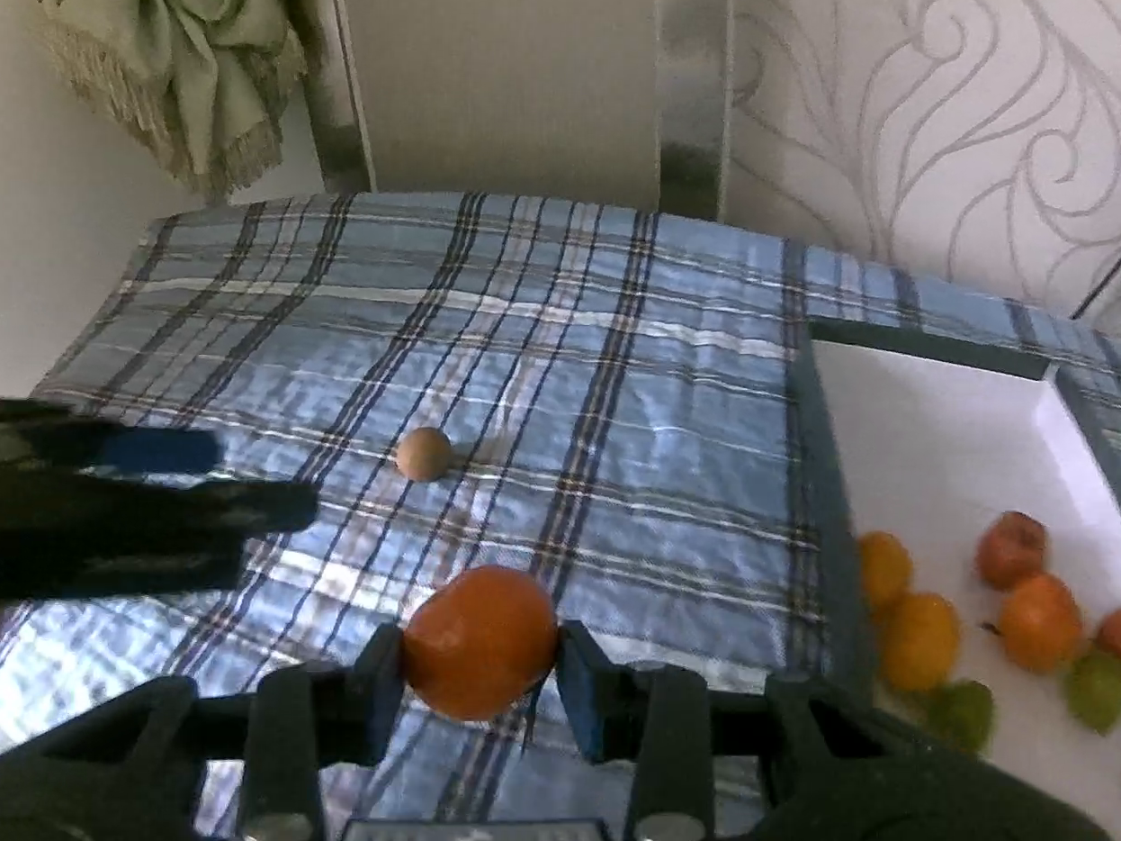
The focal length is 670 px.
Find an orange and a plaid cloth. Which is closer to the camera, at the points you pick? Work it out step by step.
Orange: pixel (477, 643), depth ≈ 12.9 cm
Plaid cloth: pixel (602, 358), depth ≈ 37.0 cm
Depths: 12.9 < 37.0
Closer: orange
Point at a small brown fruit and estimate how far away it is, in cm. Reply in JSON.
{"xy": [1012, 549], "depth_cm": 20.5}
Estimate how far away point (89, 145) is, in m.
0.49
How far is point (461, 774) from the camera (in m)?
0.21
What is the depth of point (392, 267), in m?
0.46
